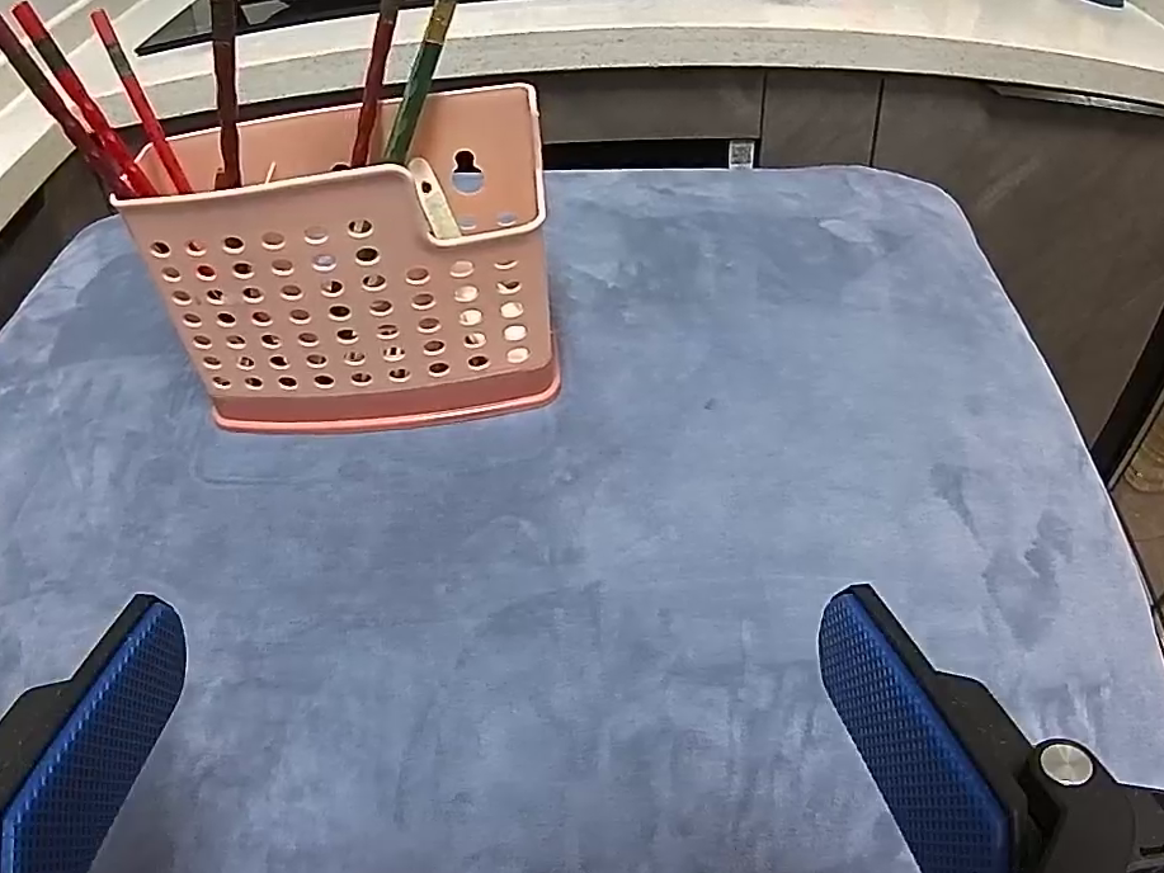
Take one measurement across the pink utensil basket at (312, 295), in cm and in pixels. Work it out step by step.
True size: about 15.8 cm
Edges: (319, 111), (360, 430)
Apparent size = sqrt((360 - 319)^2 + (430 - 111)^2) = 322 px
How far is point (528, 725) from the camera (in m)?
0.276
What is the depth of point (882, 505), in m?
0.325
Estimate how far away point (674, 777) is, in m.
0.255
